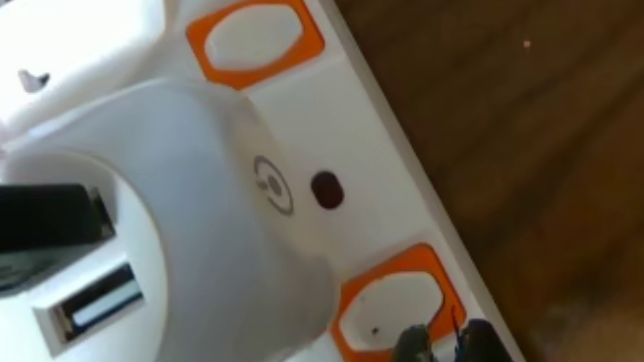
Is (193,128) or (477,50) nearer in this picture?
(193,128)

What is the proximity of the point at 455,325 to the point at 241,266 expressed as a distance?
0.042m

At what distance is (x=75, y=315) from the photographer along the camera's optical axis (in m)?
0.087

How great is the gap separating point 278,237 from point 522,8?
71mm

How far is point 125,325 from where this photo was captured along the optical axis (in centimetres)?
8.4

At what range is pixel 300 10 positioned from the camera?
11.8cm

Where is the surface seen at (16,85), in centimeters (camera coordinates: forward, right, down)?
(12.8, -5.5, -1.8)

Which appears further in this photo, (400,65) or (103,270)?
(400,65)

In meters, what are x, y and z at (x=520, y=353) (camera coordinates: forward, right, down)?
(0.121, 0.039, 0.034)

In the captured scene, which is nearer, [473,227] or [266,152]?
[266,152]

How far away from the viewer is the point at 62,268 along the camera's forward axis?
3.37 inches

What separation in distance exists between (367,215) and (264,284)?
31mm

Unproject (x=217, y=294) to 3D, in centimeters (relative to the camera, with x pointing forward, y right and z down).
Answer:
(8.3, -1.2, 1.4)

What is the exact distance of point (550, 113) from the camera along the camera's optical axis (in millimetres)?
120

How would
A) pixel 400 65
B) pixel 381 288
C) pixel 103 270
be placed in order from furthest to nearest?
pixel 400 65
pixel 381 288
pixel 103 270

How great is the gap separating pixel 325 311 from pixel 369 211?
0.023 meters

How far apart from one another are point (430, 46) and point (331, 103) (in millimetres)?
29

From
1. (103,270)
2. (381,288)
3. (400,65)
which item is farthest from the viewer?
(400,65)

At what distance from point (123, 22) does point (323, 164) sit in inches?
1.71

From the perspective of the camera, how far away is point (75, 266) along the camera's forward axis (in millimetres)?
86

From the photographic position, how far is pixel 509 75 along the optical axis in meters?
0.123

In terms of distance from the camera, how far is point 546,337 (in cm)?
12.0

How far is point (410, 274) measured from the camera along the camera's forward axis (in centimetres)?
10.9
